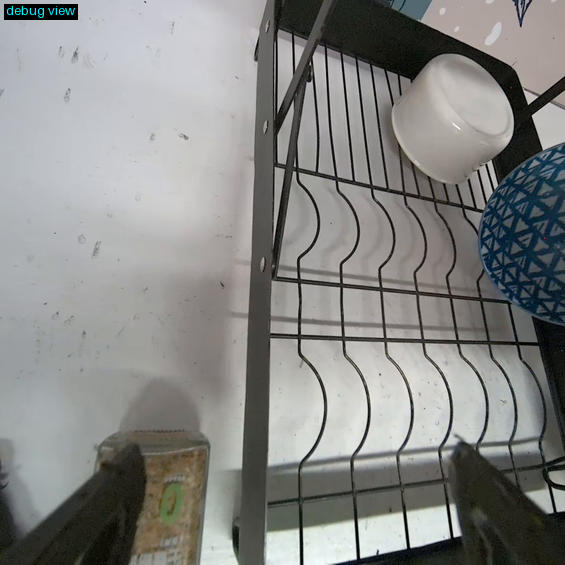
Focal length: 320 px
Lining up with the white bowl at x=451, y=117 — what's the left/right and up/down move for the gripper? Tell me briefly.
Just 13.5 centimetres right and 7.9 centimetres up.
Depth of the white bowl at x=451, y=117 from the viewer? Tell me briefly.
About 26.8 centimetres.
